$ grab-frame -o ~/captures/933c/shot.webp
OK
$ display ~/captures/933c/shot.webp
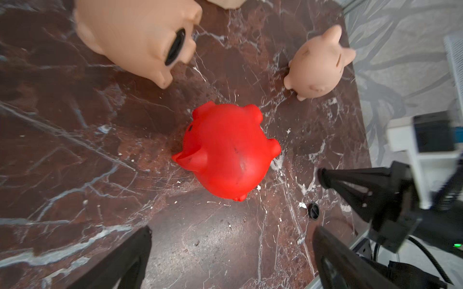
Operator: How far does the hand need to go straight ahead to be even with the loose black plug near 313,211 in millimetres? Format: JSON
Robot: {"result_mm": 204}
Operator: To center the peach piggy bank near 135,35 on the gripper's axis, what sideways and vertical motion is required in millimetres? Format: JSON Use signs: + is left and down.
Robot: {"left_mm": 86, "down_mm": -104}
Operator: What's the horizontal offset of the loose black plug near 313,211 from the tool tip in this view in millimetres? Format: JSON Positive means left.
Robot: {"left_mm": -192}
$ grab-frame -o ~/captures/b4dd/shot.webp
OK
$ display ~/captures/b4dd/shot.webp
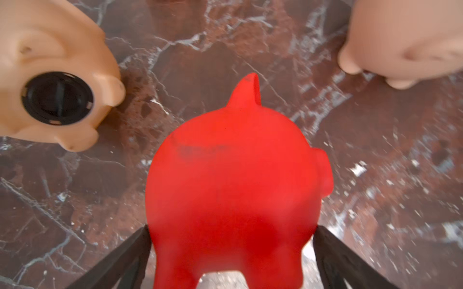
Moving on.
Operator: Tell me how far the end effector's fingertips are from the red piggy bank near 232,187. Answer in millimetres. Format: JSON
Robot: {"result_mm": 33}
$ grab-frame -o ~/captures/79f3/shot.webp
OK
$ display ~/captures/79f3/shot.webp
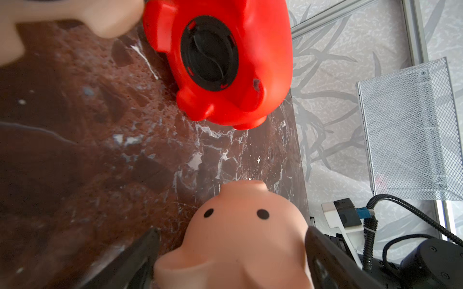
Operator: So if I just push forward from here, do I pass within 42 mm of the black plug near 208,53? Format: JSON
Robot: {"result": false}
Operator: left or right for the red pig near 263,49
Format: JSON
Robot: {"result": "right"}
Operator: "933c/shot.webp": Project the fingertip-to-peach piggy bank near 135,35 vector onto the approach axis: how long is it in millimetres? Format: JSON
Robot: {"result_mm": 110}
